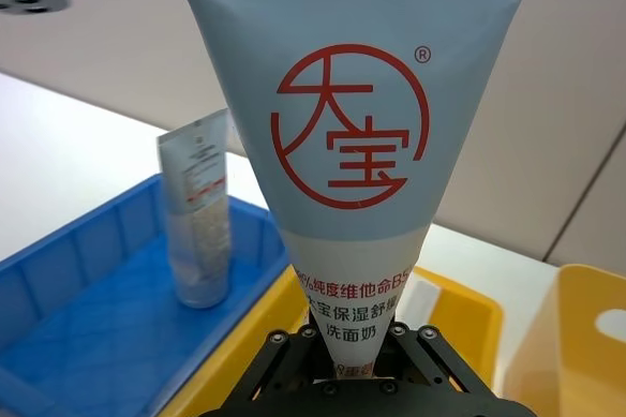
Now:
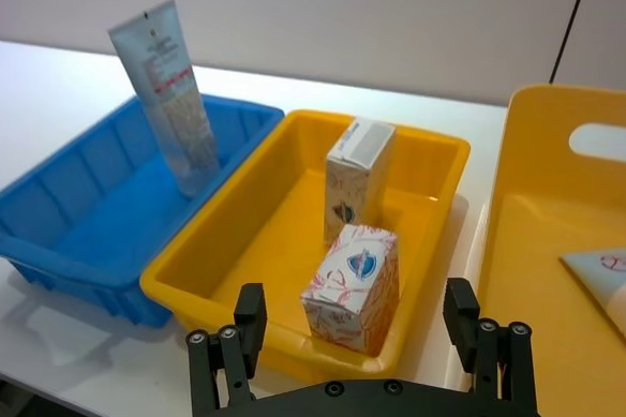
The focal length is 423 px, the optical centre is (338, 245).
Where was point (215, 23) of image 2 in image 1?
hidden
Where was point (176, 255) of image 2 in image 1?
[183, 409]
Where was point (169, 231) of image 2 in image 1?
[177, 372]
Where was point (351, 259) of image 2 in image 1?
out of view
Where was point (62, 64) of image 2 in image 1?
[61, 114]
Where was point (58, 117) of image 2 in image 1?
[46, 174]
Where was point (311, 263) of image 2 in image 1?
hidden
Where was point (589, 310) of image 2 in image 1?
out of view
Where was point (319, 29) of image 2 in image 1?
hidden
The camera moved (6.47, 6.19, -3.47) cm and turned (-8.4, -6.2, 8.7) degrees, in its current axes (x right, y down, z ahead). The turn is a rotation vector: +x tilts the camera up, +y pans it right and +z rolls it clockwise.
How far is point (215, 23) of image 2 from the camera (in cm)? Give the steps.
Same point in image 1: hidden, so can't triangulate
Estimated depth ~ 58.8 cm
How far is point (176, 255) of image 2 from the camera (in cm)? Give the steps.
Same point in image 1: (183, 409)
Lens distortion: small
With the camera's turn undone = (183, 409) rotated by (8.4, 6.2, -8.7) degrees = (259, 354)
Shift in y = 354 - 255 = 99 px
Pixels from centre = 354 - 245 = 109 px
Depth = (focal length * move down - pixels from centre * move ahead) / shift = (423 * 6.19 - 109 * (-3.47)) / 99 = (2618.37 - (-378.23)) / 99 = 2996.6 / 99 = 30.3 cm
